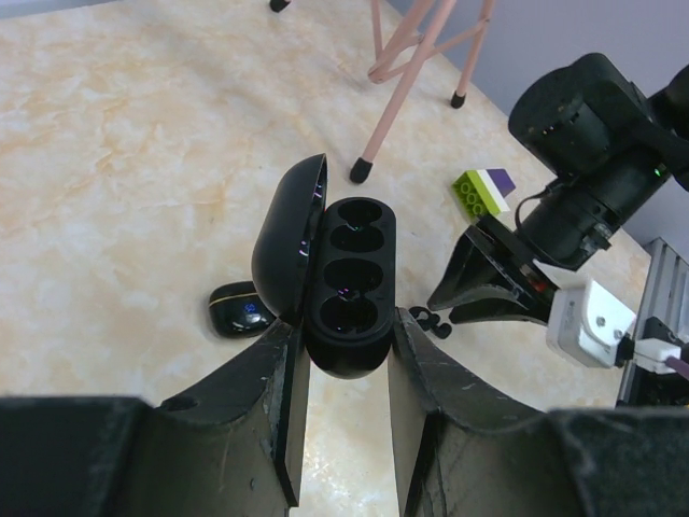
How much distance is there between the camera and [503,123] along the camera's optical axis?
0.747m

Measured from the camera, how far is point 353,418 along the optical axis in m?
0.377

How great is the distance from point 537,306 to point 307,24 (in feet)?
1.645

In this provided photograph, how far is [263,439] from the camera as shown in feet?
0.218

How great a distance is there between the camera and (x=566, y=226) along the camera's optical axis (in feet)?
1.131

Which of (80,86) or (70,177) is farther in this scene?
(80,86)

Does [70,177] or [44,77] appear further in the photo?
[44,77]

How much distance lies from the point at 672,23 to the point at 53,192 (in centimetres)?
77.6

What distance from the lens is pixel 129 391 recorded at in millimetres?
314

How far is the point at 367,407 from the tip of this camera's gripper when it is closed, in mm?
260

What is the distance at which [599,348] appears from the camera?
283 mm

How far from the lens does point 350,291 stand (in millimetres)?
131

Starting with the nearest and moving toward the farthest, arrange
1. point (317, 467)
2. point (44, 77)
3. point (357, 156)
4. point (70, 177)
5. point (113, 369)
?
point (113, 369) → point (317, 467) → point (70, 177) → point (44, 77) → point (357, 156)

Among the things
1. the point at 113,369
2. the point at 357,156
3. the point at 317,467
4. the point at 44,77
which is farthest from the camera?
the point at 357,156

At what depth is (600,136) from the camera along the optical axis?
0.319 meters

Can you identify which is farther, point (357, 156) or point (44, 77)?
point (357, 156)

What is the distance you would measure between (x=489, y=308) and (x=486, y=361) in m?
0.088

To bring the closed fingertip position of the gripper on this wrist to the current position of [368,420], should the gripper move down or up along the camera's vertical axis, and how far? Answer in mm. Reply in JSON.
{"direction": "down", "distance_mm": 114}

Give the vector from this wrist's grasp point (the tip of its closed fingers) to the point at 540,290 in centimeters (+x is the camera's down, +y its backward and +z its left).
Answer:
(0.4, -18.4, -14.1)

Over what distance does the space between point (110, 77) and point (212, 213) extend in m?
0.171

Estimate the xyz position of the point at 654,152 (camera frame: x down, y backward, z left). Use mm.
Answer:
(-75, -323, -218)

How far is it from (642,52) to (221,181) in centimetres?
63.4

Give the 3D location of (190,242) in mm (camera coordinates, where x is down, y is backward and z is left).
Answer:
(-13, -390, 129)

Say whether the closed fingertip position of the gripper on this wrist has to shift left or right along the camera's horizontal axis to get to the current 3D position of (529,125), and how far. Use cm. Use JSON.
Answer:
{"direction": "right", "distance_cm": 12.7}

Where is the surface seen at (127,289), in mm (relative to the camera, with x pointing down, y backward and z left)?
(23, -347, 162)

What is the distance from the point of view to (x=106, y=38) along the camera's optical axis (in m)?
0.460

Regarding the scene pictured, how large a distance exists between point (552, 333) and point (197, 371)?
9.70 inches
